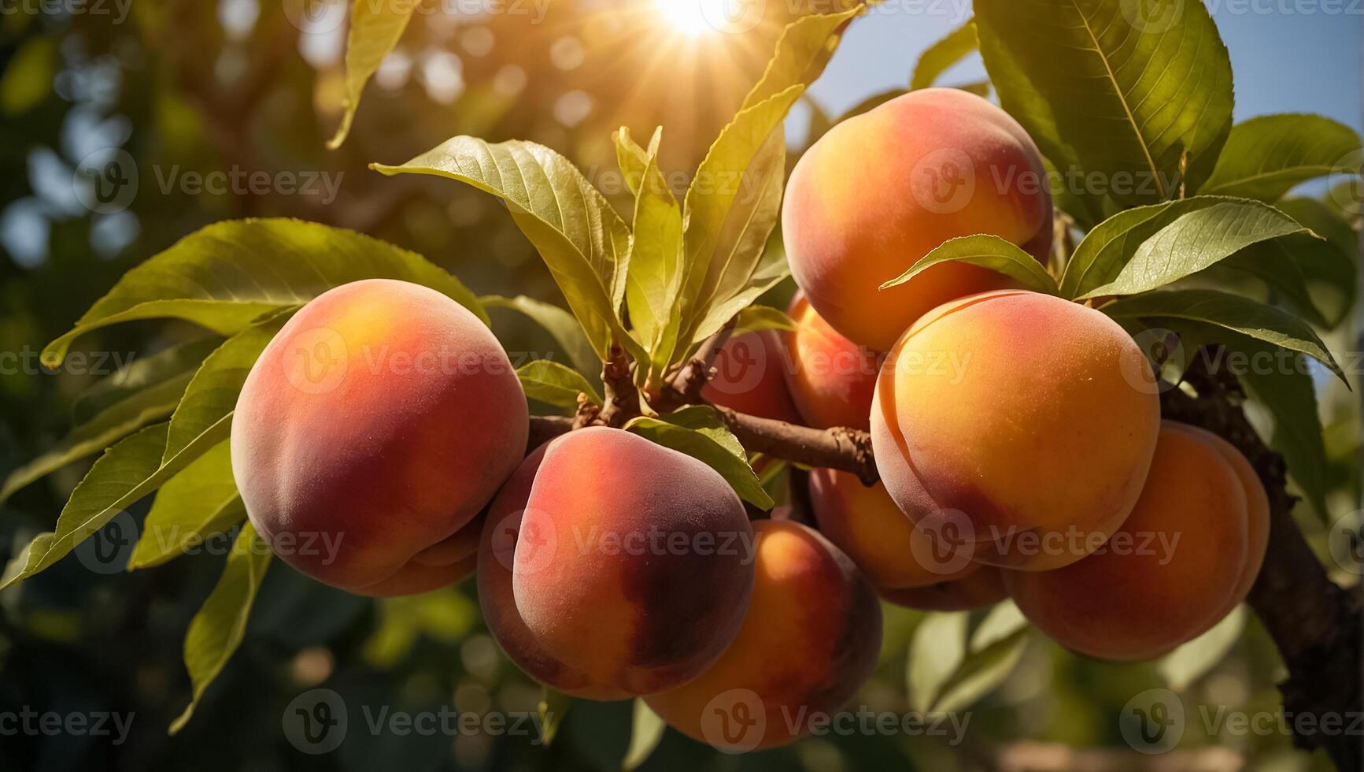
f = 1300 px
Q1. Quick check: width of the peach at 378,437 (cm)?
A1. 7.1 centimetres

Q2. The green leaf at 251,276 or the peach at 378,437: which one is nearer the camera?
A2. the peach

